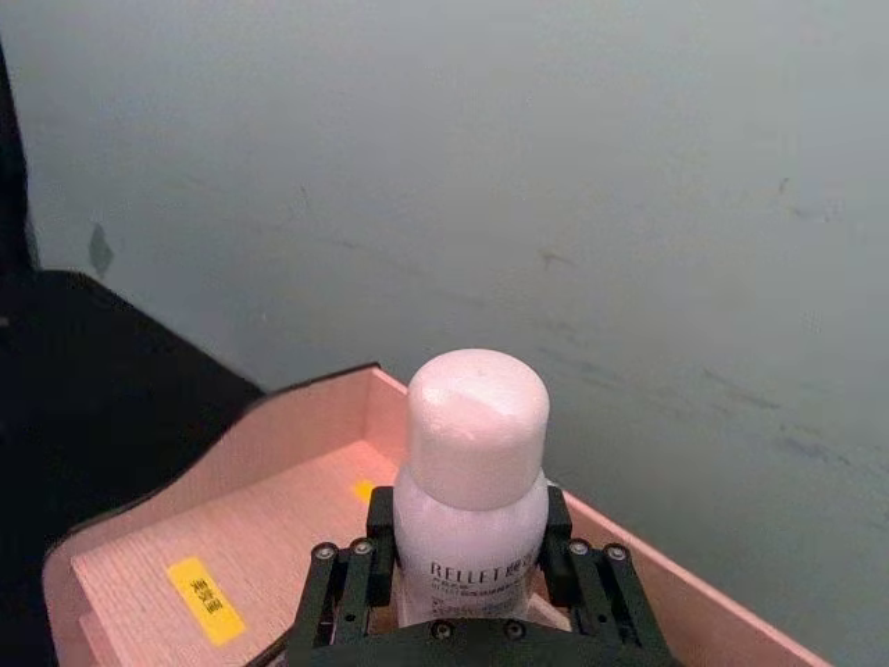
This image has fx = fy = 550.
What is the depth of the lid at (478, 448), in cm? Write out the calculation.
Real span ~ 3.8 cm
Edge pixels: (478, 349), (478, 509)
Apparent span = 509 - 349 = 160 px
Depth = focal length * real span / apparent span = 550 * 3.8 / 160 = 13.1 cm
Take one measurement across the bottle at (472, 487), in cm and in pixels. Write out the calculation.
Real span ~ 3.9 cm
Edge pixels: (395, 487), (546, 487)
Apparent span = 546 - 395 = 151 px
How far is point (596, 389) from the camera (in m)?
0.338
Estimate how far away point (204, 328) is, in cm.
60.2
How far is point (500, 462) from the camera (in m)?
0.121
